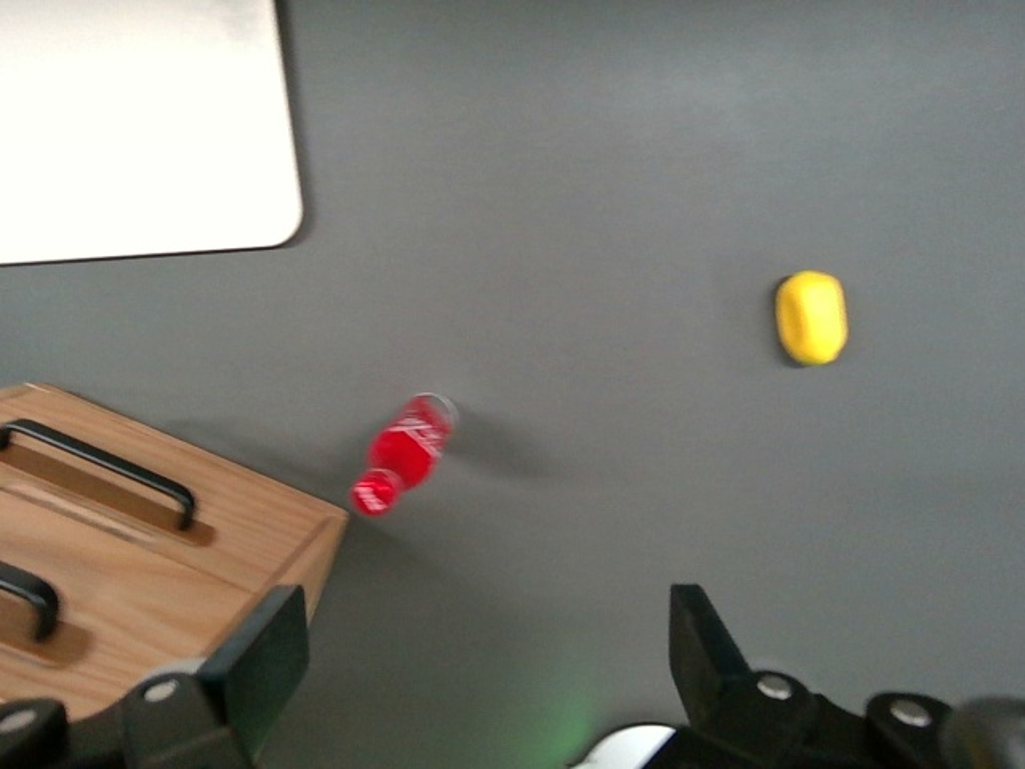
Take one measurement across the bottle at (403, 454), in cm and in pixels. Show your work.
True span ≈ 5.0 cm
Endpoints: (380, 432), (427, 476)
Span in pixels = √((427 - 380)² + (476 - 432)²) = 64 px
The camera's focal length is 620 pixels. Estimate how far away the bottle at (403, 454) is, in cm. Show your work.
Depth = focal length · true span / span in pixels = 620 · 5.0 / 64 = 48.4 cm
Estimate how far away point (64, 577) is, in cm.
40.3
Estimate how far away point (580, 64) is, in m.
0.517
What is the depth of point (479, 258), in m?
0.559
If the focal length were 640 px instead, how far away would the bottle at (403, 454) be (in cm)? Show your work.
Depth = focal length · true span / span in pixels = 640 · 5.0 / 64 = 50.0 cm
